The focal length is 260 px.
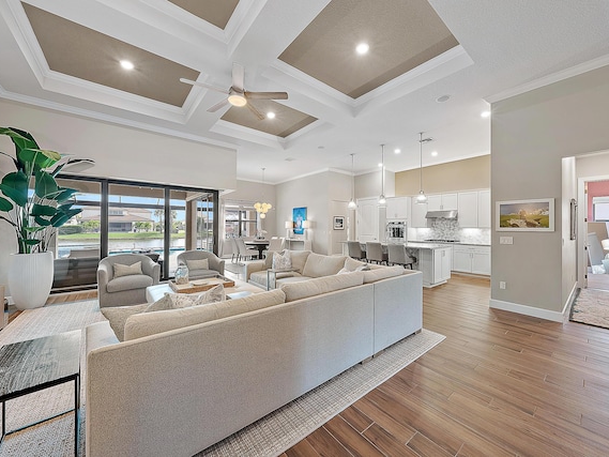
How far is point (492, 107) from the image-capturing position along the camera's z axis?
402 cm

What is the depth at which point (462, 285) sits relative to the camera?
5683 mm

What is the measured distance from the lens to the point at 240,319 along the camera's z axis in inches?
63.9

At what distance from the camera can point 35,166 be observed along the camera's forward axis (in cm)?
385

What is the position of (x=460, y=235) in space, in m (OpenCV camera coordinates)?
(4.62, 0.22, 7.53)

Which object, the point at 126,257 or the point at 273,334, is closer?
the point at 273,334

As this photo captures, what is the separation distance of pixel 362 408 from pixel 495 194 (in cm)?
391

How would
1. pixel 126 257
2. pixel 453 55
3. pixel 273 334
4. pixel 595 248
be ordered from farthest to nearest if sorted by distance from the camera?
1. pixel 595 248
2. pixel 126 257
3. pixel 453 55
4. pixel 273 334

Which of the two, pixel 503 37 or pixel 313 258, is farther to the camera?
pixel 313 258

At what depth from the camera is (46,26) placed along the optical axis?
2895 millimetres

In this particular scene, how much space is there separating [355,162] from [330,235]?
2.52 m

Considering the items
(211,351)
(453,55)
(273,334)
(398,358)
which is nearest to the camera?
(211,351)

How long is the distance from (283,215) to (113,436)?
9515mm

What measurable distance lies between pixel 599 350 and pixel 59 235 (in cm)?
808

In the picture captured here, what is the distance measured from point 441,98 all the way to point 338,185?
5123 mm

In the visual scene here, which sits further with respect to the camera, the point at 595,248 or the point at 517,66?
the point at 595,248

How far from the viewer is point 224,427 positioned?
61.6 inches

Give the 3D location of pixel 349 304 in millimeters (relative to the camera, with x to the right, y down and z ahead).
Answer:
(402, 671, 2282)

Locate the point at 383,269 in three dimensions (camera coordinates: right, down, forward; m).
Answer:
(0.92, 0.47, 2.96)

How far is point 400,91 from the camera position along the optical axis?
12.4 feet

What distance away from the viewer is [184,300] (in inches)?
74.2

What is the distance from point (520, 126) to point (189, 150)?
607 centimetres

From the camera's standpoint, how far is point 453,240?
25.0ft
